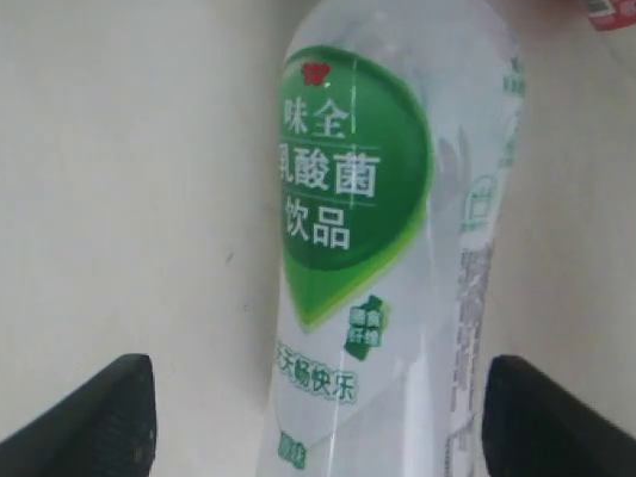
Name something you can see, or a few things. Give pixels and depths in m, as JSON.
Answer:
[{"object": "green-and-white bottle", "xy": [381, 259], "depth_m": 0.136}]

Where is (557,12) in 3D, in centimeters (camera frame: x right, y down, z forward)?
(8.3, -7.8, 20.4)

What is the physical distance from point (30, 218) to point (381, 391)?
0.125 metres

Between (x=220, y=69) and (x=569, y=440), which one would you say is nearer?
(x=569, y=440)

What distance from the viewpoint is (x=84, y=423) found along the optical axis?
0.088 metres

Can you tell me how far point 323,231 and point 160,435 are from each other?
0.379 feet

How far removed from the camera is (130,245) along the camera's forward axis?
196mm

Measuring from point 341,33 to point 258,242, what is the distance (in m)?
0.088

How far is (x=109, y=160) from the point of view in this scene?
190 mm

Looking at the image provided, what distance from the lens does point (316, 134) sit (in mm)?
136

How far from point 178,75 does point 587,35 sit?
0.141m

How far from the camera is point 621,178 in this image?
0.218 m

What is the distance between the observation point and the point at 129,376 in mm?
104

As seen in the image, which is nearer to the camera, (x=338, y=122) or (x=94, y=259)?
(x=338, y=122)

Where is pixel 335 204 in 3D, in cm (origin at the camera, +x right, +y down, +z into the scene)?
(0.4, -0.8, 13.7)

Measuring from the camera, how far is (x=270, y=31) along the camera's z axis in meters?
0.193

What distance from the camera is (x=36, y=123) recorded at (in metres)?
0.186

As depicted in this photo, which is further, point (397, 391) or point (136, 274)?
point (136, 274)
